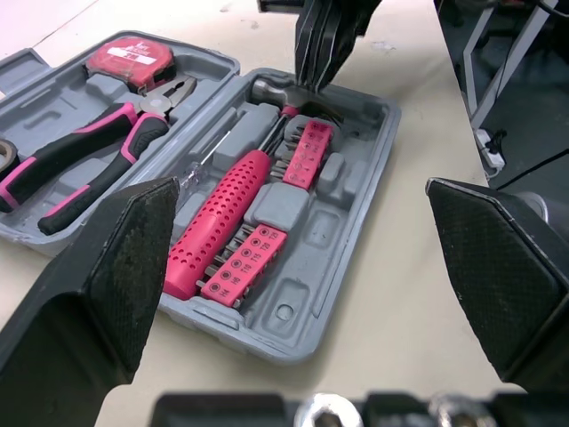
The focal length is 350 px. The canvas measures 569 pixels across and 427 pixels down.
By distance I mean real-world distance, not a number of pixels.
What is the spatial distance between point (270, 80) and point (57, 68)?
6.28 inches

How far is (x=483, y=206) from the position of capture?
0.07 meters

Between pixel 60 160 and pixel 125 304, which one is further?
pixel 60 160

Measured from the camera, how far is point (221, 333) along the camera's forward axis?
0.14 metres

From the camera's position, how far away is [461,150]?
24.3cm

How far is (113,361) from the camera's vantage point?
6.4 cm

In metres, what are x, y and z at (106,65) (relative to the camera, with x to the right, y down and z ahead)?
(-0.139, -0.115, 0.266)

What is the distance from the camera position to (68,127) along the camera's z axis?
0.24 metres

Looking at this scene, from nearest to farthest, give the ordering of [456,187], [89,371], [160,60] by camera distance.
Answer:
[89,371]
[456,187]
[160,60]

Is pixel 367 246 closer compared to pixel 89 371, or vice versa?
pixel 89 371

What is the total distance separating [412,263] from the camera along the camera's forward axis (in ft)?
0.58

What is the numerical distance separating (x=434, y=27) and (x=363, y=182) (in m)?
0.31

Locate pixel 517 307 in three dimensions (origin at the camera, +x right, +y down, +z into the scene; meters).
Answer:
(0.043, 0.017, 0.063)

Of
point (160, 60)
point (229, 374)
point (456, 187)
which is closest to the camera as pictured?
point (456, 187)

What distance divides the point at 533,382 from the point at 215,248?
13.8 cm

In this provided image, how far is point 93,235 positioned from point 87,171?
0.578 ft

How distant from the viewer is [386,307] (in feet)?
0.53

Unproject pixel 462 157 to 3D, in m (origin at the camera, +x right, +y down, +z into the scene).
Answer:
(0.122, -0.038, 0.237)

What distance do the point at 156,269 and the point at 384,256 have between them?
131mm

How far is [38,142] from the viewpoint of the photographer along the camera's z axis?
0.23m

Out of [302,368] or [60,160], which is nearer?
[302,368]

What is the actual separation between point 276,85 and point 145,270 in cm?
22.1

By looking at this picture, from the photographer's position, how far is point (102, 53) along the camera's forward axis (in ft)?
0.89
